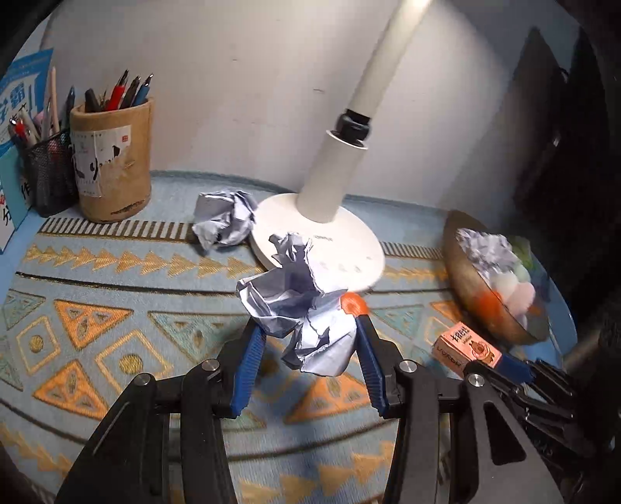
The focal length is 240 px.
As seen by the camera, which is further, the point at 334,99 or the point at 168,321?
the point at 334,99

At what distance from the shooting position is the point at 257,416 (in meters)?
0.133

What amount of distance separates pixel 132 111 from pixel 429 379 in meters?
0.271

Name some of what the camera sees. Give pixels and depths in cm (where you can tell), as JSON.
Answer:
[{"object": "tan pen holder", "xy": [112, 159]}, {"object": "crumpled paper ball", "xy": [298, 297], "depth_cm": 10.9}, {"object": "mesh pen cup", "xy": [49, 174]}]

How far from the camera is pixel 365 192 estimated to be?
365 millimetres

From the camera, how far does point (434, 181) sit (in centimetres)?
37.3

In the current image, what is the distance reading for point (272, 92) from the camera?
22.6cm

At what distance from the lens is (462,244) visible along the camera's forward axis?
0.315 metres

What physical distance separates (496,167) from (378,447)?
542mm

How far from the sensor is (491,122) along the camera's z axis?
0.286 meters

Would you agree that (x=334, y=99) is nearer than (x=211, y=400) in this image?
No

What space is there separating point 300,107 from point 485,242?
1.020ft

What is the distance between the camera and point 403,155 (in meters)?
0.324

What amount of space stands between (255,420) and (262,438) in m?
0.014

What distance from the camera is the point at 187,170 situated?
27.0cm

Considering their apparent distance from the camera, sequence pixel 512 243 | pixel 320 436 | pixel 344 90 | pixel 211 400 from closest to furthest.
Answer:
pixel 211 400, pixel 320 436, pixel 344 90, pixel 512 243

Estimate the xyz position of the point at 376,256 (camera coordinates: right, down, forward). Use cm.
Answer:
(8.1, -0.3, 27.2)

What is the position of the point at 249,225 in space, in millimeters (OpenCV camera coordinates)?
(-57, -33, 227)
